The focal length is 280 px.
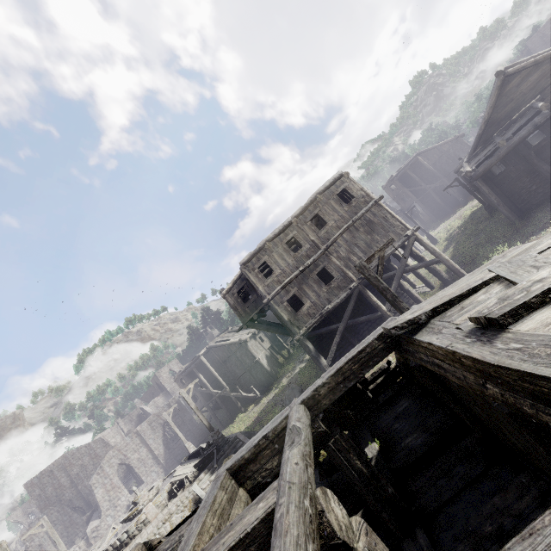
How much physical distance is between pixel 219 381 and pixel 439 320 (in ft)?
117

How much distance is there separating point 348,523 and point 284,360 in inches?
1444

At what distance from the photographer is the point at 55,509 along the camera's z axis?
123 ft

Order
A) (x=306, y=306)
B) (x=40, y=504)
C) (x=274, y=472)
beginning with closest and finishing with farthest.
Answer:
(x=274, y=472) → (x=306, y=306) → (x=40, y=504)

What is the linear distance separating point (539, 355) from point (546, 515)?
1.11m

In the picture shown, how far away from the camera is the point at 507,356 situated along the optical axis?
7.03 feet

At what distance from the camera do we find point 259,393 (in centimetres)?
3591

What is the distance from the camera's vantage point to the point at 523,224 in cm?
1734

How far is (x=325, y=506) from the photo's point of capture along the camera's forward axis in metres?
2.97

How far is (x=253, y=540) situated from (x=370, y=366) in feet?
10.8

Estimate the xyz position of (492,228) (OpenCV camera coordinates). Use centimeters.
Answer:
(1593, -344, 2019)

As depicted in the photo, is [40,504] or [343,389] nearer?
[343,389]

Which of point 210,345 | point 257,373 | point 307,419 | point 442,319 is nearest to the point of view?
point 442,319

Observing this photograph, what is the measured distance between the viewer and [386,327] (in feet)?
13.7

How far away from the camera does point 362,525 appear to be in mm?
3033

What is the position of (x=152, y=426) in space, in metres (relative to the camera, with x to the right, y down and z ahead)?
(-17.13, 21.10, 38.47)

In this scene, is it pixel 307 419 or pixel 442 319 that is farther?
pixel 307 419

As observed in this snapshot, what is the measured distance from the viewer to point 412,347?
455cm

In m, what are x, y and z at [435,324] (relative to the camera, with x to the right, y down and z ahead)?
(2.16, 0.66, 3.72)

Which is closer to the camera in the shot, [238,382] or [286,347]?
[238,382]

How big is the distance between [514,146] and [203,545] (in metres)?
23.0

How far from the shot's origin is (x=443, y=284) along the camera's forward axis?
19625 millimetres

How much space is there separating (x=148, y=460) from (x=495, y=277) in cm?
4520
